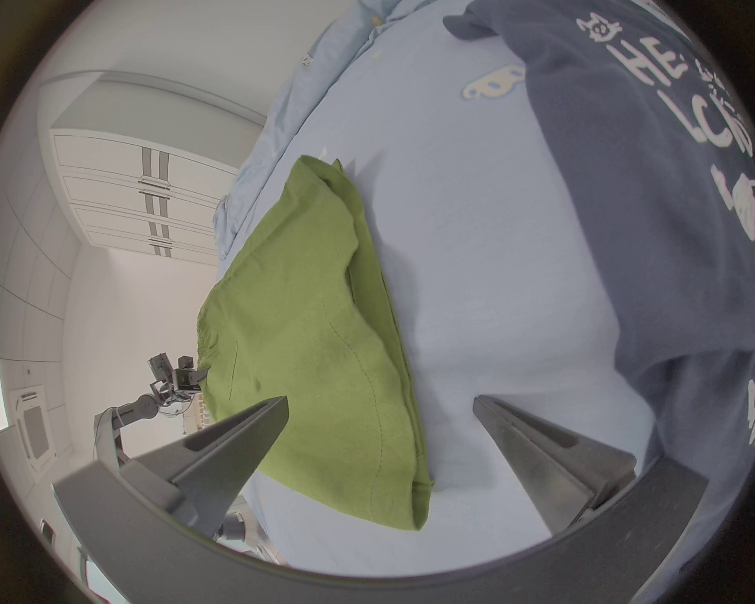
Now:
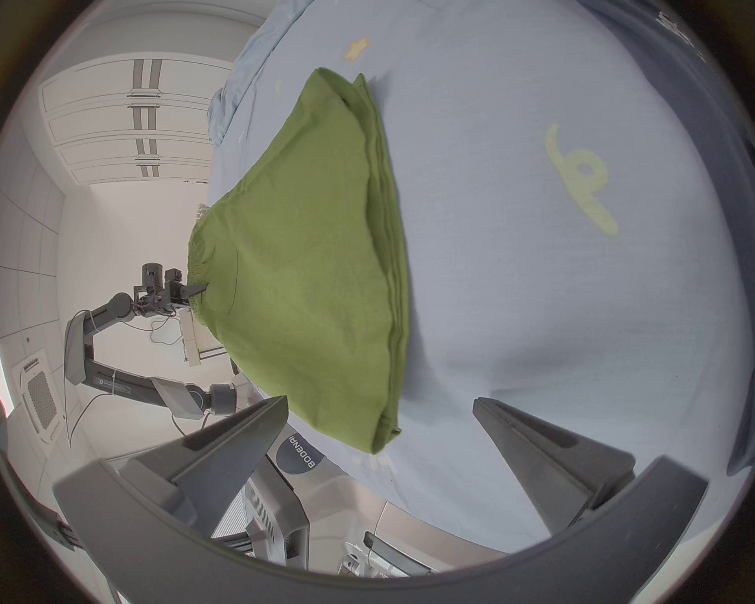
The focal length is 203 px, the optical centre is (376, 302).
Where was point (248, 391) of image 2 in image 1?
[255, 523]
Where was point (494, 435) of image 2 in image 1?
on the gripper
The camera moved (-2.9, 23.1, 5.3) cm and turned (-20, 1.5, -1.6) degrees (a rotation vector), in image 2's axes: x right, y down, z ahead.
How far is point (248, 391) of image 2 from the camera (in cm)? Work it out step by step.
In image 1: (255, 523)
Lens distortion: too large to triangulate
Estimated depth ≈ 42.4 cm
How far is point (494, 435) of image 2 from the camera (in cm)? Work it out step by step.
In image 1: it moves with the camera, so can't triangulate
Estimated depth ≈ 6.8 cm
